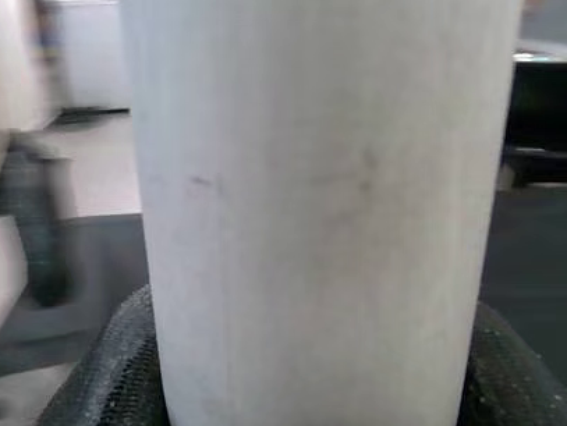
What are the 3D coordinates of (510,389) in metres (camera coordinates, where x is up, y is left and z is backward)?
(-0.020, -0.025, -0.064)

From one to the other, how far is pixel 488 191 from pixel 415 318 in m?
0.015

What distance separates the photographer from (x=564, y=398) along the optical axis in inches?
2.53

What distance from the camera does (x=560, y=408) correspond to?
0.062 meters

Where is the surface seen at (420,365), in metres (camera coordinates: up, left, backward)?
(-0.015, -0.013, -0.056)

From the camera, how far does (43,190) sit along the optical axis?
0.168 metres

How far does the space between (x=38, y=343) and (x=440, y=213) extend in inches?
13.52

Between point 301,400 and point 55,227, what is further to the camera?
point 55,227

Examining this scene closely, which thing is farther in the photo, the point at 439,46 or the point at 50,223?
the point at 50,223

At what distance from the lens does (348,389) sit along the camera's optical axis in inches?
2.12

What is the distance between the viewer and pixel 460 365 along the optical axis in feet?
0.201

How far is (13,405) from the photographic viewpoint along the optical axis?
0.291m

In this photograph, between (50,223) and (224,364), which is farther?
(50,223)

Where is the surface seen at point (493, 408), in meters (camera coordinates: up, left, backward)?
(-0.021, -0.023, -0.062)

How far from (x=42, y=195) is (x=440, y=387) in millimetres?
143

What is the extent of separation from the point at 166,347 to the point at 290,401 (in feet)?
0.049

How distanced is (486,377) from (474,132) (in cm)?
2.9

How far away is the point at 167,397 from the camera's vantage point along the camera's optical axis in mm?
63

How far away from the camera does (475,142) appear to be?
0.179 feet

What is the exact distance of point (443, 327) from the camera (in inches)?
2.23
